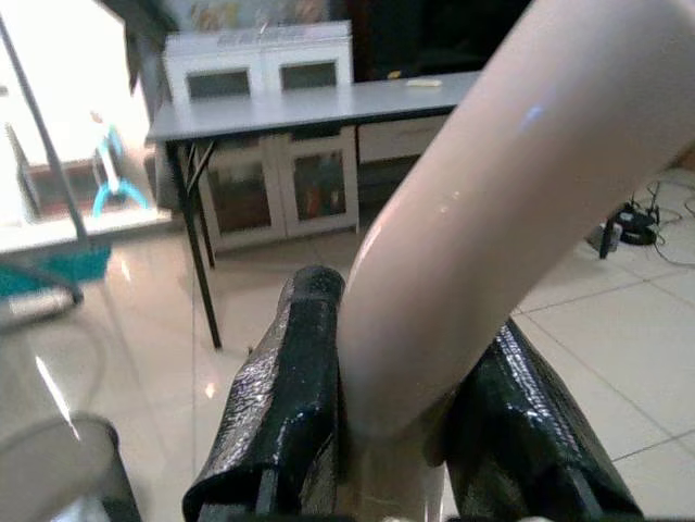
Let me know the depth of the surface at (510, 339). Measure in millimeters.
66
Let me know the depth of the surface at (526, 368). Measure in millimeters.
60
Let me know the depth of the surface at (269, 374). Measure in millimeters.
55
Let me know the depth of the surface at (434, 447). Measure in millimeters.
69
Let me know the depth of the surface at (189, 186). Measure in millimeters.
1130
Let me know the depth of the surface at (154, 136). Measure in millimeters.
961
